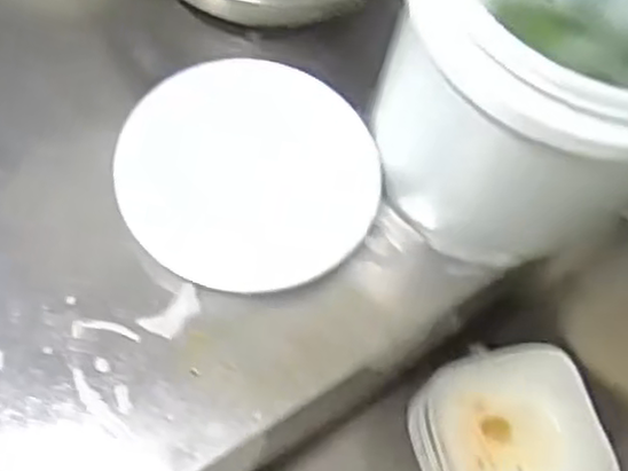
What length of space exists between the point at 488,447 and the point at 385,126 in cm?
35.8

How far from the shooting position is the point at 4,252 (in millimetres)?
549

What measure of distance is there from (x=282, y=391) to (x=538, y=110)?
0.238 m

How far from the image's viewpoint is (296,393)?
0.538 metres

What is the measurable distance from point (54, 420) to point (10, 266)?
121 mm

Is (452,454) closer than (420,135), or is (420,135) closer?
(420,135)

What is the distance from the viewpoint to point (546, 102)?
45.0 centimetres

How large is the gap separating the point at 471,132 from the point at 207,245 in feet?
0.654

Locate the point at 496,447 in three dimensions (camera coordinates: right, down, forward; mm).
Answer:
(172, 207, 790)

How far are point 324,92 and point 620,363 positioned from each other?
457mm

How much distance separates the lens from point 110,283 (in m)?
0.544

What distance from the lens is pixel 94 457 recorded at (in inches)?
19.36

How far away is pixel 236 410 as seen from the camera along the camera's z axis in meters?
0.525

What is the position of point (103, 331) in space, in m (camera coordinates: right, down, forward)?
(-0.148, 0.067, 0.531)

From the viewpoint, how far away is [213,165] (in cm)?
59.5

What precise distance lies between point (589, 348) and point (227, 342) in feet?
1.601

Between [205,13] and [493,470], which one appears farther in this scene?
[493,470]

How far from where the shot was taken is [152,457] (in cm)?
50.2

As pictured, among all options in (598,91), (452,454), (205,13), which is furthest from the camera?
(452,454)

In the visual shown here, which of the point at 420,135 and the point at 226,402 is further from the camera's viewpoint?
the point at 420,135

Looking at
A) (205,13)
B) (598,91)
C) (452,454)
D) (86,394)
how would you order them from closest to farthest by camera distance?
(598,91), (86,394), (205,13), (452,454)

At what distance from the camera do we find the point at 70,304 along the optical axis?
0.537 metres

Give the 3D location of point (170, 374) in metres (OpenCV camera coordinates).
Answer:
(-0.100, 0.096, 0.527)
